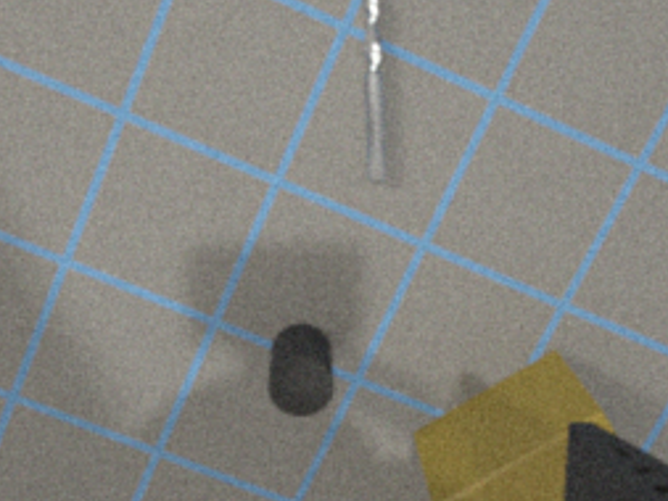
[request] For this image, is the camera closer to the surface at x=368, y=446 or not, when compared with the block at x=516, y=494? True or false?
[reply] false
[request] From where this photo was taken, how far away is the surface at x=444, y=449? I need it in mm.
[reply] 236 millimeters
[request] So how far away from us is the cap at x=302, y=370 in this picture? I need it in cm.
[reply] 22.3 centimeters
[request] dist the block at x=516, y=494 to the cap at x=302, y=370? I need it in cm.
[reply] 6.1 centimeters
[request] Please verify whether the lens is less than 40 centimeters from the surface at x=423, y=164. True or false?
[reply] true
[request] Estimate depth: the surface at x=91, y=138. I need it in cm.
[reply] 23.0 centimeters
